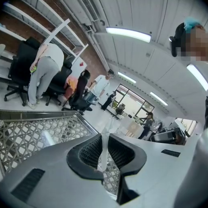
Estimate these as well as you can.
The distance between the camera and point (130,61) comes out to 2.28 m.
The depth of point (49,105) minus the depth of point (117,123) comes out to -2.60 m.
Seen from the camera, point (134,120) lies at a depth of 2.22 m.
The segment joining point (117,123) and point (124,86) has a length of 2.90 m.
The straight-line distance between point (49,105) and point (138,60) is 3.22 m.
